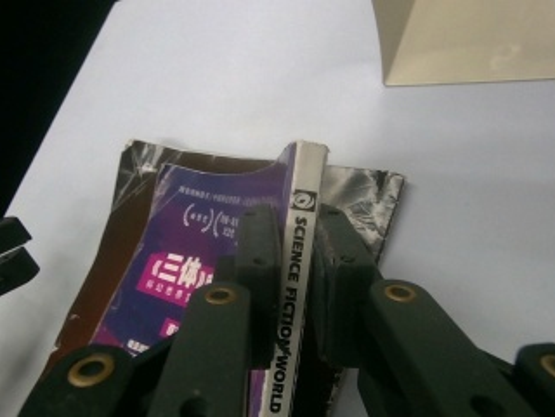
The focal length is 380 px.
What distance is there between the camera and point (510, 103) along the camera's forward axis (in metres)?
0.164

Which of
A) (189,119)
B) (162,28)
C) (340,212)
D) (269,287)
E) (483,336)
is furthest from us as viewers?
(162,28)

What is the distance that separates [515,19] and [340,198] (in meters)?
0.112

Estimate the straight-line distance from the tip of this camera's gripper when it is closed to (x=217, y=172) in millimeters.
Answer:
124

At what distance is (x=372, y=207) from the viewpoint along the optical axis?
174mm

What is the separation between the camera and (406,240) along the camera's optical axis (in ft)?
0.541

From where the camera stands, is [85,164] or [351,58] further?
[85,164]

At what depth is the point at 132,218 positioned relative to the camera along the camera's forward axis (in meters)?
0.256

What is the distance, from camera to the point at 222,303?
68mm

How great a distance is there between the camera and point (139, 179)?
0.266 meters

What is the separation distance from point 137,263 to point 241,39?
0.189 meters

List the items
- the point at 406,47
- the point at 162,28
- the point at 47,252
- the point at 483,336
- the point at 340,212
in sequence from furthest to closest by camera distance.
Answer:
the point at 162,28 → the point at 47,252 → the point at 406,47 → the point at 483,336 → the point at 340,212

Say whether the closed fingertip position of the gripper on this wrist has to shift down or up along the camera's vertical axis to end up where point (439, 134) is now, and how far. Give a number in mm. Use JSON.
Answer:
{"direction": "up", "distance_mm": 40}

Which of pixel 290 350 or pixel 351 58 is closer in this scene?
pixel 290 350

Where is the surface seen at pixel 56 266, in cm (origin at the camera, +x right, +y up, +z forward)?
(-19.7, -5.2, 32.4)

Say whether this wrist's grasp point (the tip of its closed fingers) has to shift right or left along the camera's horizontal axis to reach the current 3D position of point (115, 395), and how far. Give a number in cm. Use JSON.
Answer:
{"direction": "left", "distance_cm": 2.3}

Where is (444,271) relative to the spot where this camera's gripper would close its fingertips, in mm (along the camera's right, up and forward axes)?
(64, -18, 39)

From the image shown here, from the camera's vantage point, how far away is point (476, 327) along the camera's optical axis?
0.458 ft

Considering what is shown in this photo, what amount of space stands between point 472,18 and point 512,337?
14.8 centimetres

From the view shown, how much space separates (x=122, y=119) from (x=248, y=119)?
173mm

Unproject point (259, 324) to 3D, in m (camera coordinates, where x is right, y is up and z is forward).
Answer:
(-0.004, -0.024, 0.078)

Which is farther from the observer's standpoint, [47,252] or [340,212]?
[47,252]

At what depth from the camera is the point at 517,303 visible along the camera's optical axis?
0.136m

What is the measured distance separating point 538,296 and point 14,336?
15.07 inches

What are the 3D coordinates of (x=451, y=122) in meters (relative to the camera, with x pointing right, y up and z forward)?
(0.078, 0.039, 0.174)

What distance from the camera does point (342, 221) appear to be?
3.81 inches
